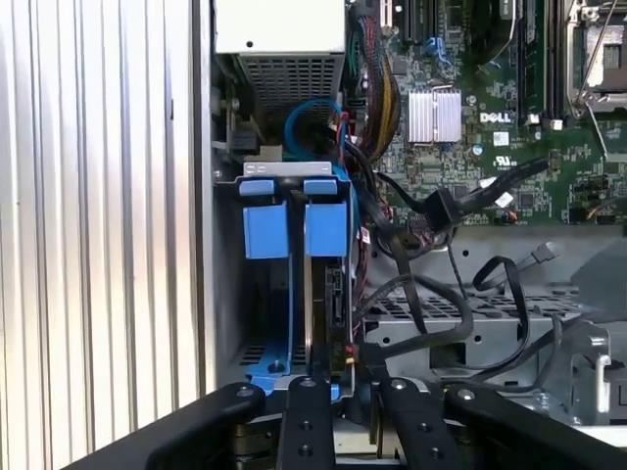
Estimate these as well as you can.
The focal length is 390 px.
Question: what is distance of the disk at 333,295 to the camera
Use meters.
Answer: 0.201 meters

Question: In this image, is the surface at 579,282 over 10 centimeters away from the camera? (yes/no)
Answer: yes

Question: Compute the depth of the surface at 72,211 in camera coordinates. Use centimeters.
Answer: 35.1 centimeters

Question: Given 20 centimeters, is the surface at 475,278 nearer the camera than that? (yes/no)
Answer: no

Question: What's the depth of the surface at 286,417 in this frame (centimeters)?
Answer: 9.6 centimeters

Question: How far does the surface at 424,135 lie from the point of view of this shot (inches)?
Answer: 12.7 inches

